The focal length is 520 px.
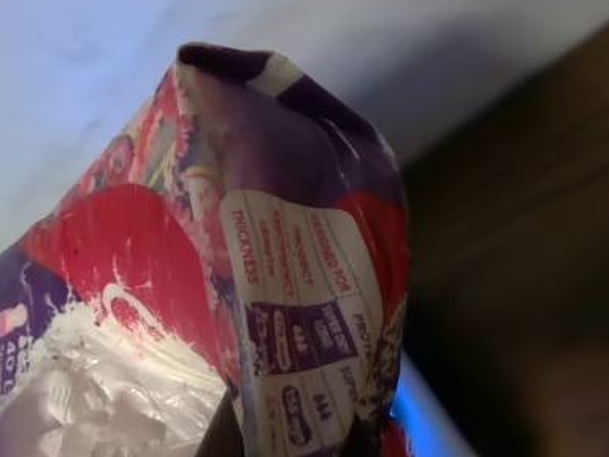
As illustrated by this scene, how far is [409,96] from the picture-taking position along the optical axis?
23.2 cm

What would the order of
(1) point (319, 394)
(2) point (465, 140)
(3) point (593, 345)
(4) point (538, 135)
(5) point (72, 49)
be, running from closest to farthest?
1. (1) point (319, 394)
2. (5) point (72, 49)
3. (3) point (593, 345)
4. (4) point (538, 135)
5. (2) point (465, 140)

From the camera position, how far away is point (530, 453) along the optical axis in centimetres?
19.9

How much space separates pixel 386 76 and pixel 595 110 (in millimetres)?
93

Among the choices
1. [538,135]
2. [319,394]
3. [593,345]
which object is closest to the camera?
[319,394]

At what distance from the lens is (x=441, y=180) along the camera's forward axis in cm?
27.0

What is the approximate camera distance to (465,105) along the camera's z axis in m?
0.247

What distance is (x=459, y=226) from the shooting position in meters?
0.254

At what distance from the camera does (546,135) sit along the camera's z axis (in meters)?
0.240

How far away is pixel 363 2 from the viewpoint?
19.0cm

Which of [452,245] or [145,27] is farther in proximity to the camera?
[452,245]

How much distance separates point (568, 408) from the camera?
19.7 centimetres

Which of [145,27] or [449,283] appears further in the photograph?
[449,283]

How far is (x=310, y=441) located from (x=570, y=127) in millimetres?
215

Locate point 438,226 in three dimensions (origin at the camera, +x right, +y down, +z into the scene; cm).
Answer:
(6.7, -0.1, 26.3)

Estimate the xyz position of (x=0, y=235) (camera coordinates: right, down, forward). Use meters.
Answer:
(-0.147, 0.003, 0.240)

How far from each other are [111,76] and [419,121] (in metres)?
0.139

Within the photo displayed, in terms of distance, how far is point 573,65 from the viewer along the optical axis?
24.3 cm

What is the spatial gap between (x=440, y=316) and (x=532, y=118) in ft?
0.335

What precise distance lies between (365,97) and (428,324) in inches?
4.30

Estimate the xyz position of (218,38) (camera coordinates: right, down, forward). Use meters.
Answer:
(-0.032, -0.069, 0.187)

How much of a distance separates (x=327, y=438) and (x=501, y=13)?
0.194 meters
